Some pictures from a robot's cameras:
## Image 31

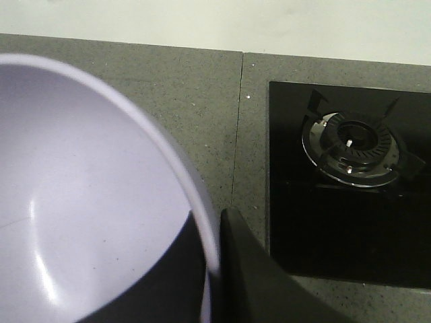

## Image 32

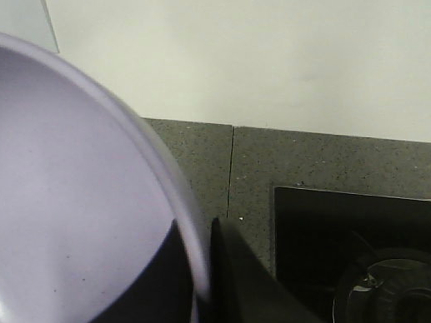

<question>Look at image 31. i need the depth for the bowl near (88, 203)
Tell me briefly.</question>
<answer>Its depth is about 16.5 cm.</answer>
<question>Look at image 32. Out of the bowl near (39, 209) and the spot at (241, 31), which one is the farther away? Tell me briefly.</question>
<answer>It would be the spot at (241, 31).</answer>
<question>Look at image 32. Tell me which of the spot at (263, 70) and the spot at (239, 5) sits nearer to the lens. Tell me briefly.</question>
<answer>Should be the spot at (239, 5).</answer>
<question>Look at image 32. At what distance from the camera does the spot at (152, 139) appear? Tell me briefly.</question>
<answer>Roughly 9.8 cm from the viewpoint.</answer>
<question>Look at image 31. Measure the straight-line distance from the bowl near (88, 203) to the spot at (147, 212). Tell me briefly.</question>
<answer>Approximately 3.3 cm.</answer>
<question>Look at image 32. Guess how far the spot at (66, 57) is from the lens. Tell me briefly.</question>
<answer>Close to 54.2 cm.</answer>
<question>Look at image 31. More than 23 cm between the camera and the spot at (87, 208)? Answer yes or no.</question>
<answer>No</answer>
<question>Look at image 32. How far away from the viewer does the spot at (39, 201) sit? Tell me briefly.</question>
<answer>The depth is 16.4 cm.</answer>
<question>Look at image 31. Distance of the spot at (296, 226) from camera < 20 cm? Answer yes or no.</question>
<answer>No</answer>
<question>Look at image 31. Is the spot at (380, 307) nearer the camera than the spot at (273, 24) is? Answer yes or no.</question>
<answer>Yes</answer>
